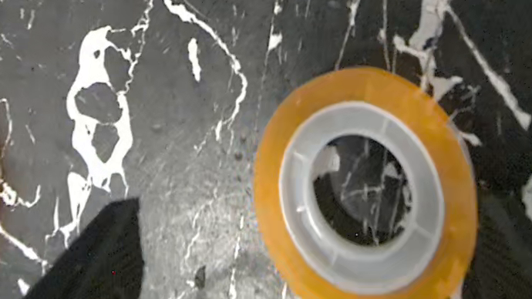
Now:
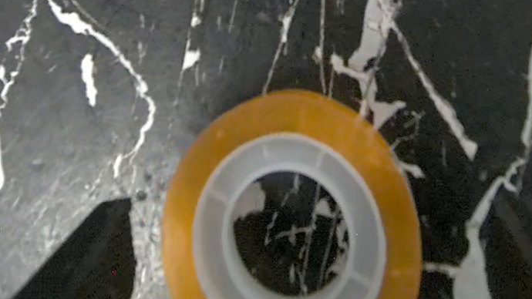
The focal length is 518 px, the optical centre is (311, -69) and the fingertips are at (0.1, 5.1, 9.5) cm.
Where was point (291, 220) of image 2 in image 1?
[363, 180]
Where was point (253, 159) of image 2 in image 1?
[326, 124]
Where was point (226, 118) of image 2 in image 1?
[303, 89]
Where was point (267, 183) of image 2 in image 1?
[341, 147]
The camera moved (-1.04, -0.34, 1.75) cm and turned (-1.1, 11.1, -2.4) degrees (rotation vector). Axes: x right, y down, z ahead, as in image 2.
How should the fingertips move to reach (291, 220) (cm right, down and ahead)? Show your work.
Same point in image 1: (363, 180)
Lens distortion: small
Corrected for the turn = (363, 180) rotated by (1.1, -11.1, 2.4) degrees = (252, 168)
Parallax in y = 168 - 220 = -52 px
Pixels from centre = 168 - (-69) = 237 px
Depth = (focal length * move down - pixels from centre * move ahead) / parallax = (518 * (-0.34) - 237 * 1.75) / (-52) = (-176.12 - 414.75) / (-52) = -590.87 / (-52) = 11.4 cm
Right of the camera ~ -0.4 cm
Down from the camera ~ 5.9 cm
From the fingertips = (right, down, depth) - fingertips = (-0.4, 5.9, 11.4) - (0.1, 5.1, 9.5) = (-0.5, 0.8, 1.9) cm
Between the fingers? maybe
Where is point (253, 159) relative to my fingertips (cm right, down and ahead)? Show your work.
Same point in image 1: (326, 124)
Lens distortion: small
Corrected for the turn = (326, 124) rotated by (1.1, -11.1, 2.4) degrees = (217, 114)
Parallax in y = 114 - 159 = -45 px
Pixels from centre = 114 - (-69) = 183 px
Depth = (focal length * move down - pixels from centre * move ahead) / parallax = (518 * (-0.34) - 183 * 1.75) / (-45) = (-176.12 - 320.25) / (-45) = -496.37 / (-45) = 11.0 cm
Right of the camera ~ -1.2 cm
Down from the camera ~ 4.5 cm
From the fingertips = (right, down, depth) - fingertips = (-1.2, 4.5, 11.0) - (0.1, 5.1, 9.5) = (-1.3, -0.6, 1.5) cm
Between the fingers? no
